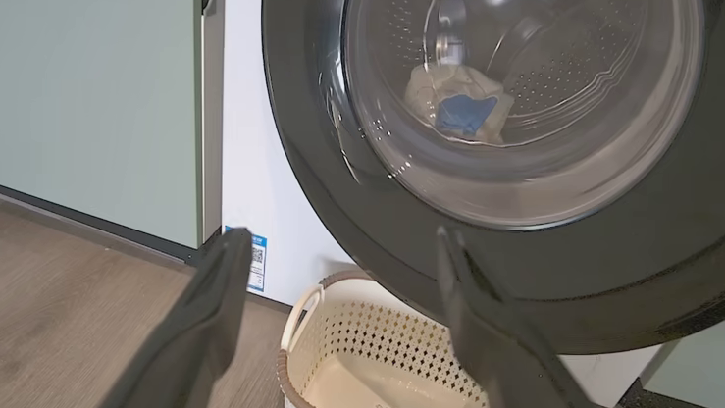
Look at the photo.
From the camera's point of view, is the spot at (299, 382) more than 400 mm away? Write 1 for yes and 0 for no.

1

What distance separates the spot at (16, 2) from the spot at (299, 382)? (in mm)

612 mm

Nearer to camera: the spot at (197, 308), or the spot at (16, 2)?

The spot at (197, 308)

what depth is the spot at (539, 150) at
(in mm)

512 mm

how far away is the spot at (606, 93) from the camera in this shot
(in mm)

464 mm

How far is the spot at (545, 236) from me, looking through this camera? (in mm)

495 mm

